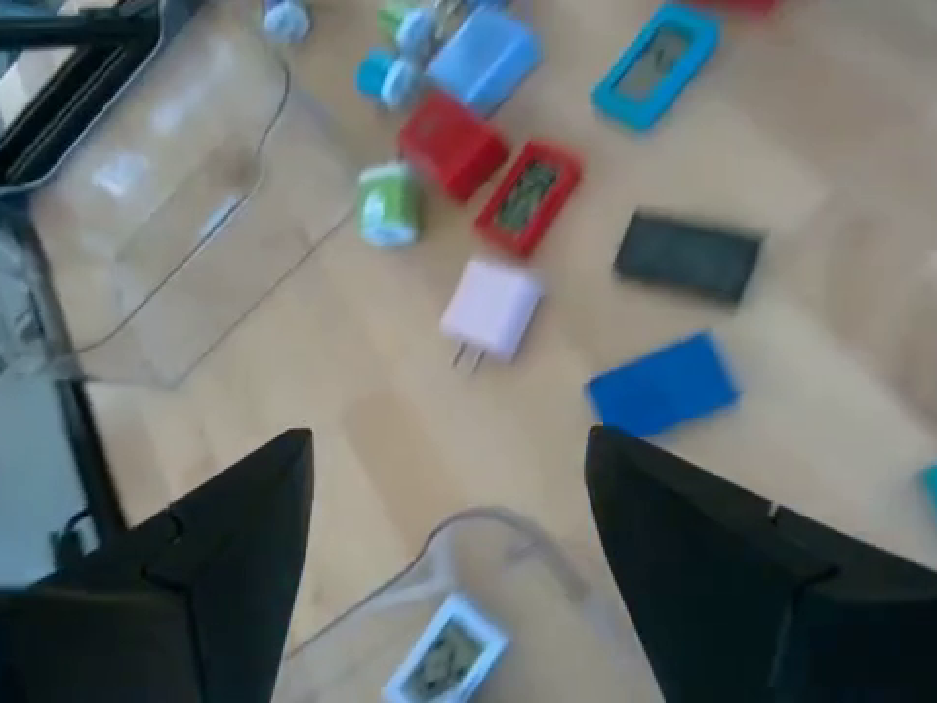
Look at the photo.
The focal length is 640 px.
Does the red block at <453, 145> lie within 0.7 in of the gripper's aim line? Answer yes or no.

no

In the camera image, which side of the pink block at <492, 309> is the gripper on: left or right?

left

Which horizontal direction does the blue block at <664, 383> take toward the red block at <453, 145> in this image, right or left?

left

If the pink block at <492, 309> marks the destination, how far should the black block at <686, 254> travel left/right, up/down and forward/back as the camera sees it?

left 3.6 in, down 1.0 in and forward 1.2 in

Tell me whether the black block at <686, 254> needs to go down or up in the image to reach the blue block at <664, 383>.

down

